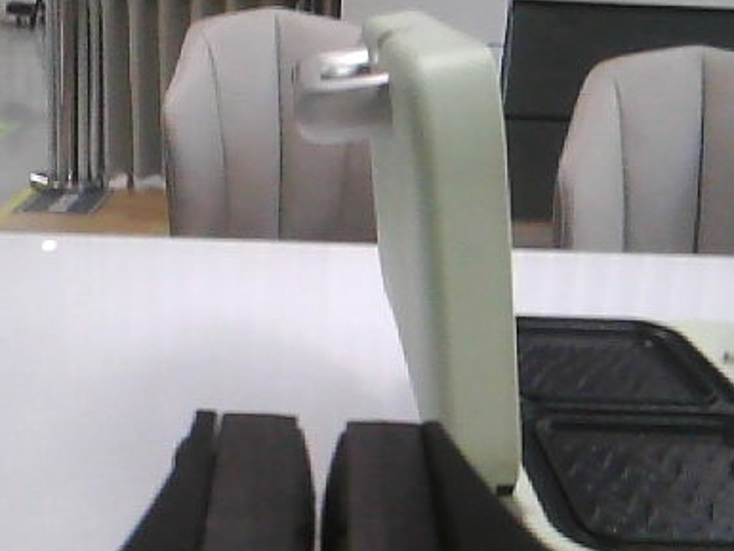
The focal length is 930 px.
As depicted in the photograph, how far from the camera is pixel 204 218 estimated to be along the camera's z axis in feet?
5.49

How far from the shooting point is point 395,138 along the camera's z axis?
0.35m

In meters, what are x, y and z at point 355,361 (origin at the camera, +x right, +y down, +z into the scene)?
(-0.008, 0.061, 0.666)

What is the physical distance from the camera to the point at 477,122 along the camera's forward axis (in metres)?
0.31

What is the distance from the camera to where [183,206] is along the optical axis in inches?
64.62

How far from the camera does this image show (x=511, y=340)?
0.33 m

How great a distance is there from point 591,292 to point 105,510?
50.0 cm

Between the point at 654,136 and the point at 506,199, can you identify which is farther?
the point at 654,136

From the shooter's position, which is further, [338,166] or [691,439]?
[338,166]

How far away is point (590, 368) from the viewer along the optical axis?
1.760 ft

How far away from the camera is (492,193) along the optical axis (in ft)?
1.02

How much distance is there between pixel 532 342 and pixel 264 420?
47.4 cm

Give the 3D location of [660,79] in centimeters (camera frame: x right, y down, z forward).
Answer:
(43.8, -29.4, 141.7)

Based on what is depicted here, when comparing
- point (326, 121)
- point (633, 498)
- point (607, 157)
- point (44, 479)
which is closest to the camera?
point (326, 121)

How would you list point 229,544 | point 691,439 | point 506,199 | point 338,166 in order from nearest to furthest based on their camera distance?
1. point 229,544
2. point 506,199
3. point 691,439
4. point 338,166

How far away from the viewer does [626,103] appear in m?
1.40

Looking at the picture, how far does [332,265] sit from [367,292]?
72mm

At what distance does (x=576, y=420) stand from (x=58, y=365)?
0.35 metres

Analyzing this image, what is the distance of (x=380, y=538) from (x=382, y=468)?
1.2 cm

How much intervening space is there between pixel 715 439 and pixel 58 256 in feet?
1.95

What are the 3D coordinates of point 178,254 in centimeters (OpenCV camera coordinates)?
(-17.6, -2.0, 86.7)

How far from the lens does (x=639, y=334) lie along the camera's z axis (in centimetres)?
58.4

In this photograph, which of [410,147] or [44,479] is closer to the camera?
[410,147]
